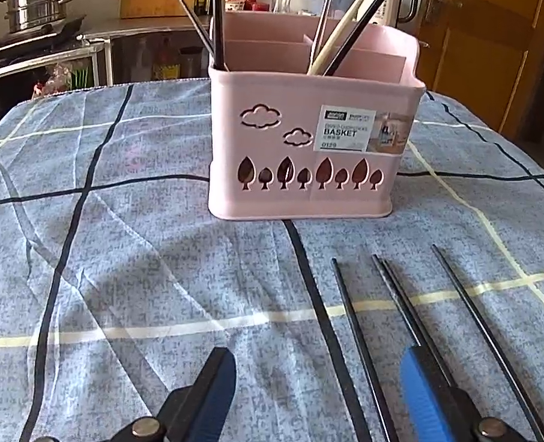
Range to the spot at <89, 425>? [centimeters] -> Roughly 13.8 cm.
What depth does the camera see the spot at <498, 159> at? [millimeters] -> Roughly 405 mm.
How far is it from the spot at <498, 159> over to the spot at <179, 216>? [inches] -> Roughly 15.3 in.
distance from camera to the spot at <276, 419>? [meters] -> Roughly 0.151 m.
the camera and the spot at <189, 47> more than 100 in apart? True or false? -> False.
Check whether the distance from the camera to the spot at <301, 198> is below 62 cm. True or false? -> True.
